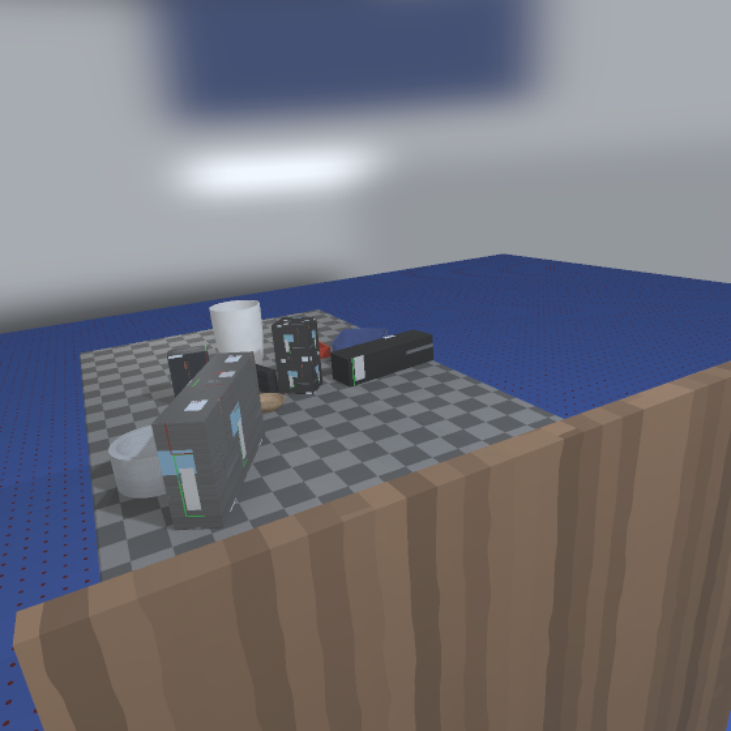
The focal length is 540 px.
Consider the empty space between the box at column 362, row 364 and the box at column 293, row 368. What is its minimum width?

0.02 meters

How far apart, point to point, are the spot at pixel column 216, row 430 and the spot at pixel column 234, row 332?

0.40 meters

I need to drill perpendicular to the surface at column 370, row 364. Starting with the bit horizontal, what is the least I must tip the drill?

0 deg

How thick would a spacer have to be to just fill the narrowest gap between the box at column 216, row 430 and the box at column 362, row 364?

0.19 meters

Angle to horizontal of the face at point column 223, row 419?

90 deg

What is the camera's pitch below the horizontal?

19 deg

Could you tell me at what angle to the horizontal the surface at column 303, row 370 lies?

90 deg

